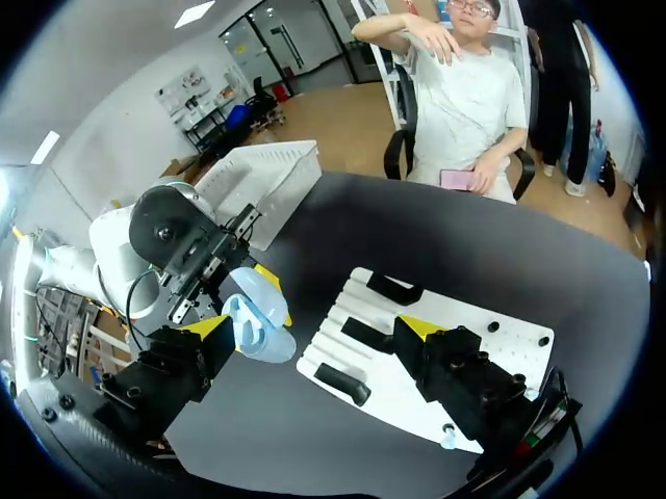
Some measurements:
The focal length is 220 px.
what depth is point (391,161) at
=> 27.1 inches.
what depth is point (261,119) at
=> 119.7 inches.
what depth is point (214,89) at
=> 129.1 inches.
what depth is point (382,339) at
=> 8.2 inches.
what depth is point (353,336) at
=> 8.8 inches.
